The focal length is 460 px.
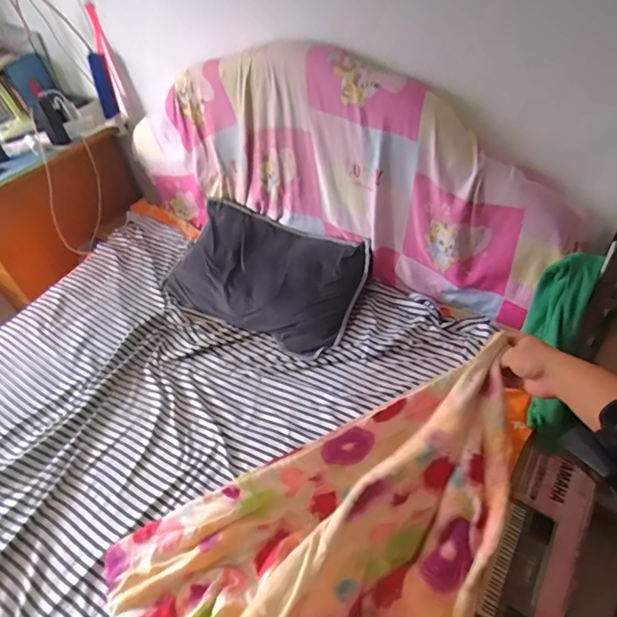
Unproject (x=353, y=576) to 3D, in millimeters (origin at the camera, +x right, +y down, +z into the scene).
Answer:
(74, 443, 755)

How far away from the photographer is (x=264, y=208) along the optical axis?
1.438 metres

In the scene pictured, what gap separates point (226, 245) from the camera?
139.1cm

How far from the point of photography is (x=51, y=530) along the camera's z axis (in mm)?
988

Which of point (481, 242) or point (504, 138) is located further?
point (481, 242)

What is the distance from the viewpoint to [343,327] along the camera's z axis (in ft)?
4.129

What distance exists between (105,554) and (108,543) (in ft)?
0.096

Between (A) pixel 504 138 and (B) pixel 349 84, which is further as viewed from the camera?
(B) pixel 349 84

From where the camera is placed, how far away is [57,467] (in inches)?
43.13

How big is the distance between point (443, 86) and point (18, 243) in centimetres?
145.1

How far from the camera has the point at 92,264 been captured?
1575mm

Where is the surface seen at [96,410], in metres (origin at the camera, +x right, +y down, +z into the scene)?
(-0.564, 0.270, 1.215)

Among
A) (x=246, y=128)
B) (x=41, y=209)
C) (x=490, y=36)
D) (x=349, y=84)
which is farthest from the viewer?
(x=41, y=209)

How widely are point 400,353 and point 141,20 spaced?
1337 millimetres

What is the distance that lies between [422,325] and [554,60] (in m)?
0.764

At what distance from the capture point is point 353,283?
127.1 centimetres

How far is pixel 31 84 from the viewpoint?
64.91 inches

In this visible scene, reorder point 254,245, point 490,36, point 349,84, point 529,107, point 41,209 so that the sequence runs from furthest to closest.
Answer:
point 41,209, point 254,245, point 349,84, point 529,107, point 490,36

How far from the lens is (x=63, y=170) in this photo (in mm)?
1572

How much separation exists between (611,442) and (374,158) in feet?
2.634

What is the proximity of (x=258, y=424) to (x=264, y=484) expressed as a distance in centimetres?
27.7

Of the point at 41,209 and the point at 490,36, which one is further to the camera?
the point at 41,209

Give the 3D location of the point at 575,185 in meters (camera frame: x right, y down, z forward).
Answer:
(0.551, -0.253, 0.943)
